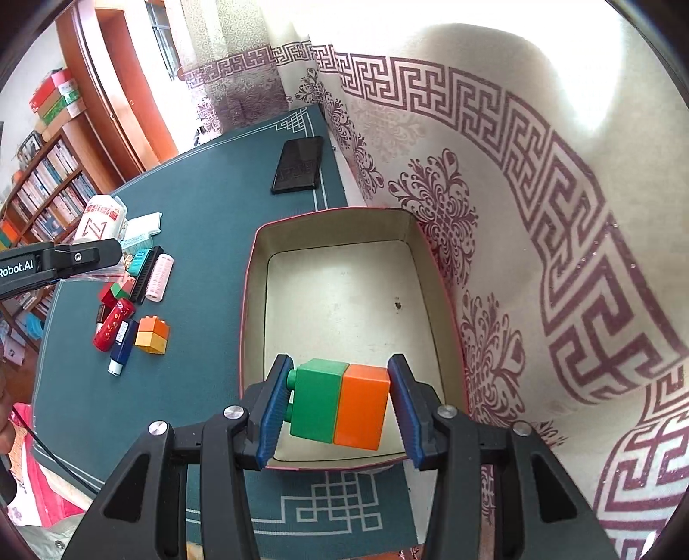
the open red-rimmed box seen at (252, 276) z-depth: 25.7 centimetres.
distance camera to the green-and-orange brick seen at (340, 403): 9.8 centimetres.
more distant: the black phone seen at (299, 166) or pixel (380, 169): The black phone seen at (299, 166).
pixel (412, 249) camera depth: 29.9 centimetres.
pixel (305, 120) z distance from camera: 48.2 centimetres.
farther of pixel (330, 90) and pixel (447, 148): Pixel (330, 90).
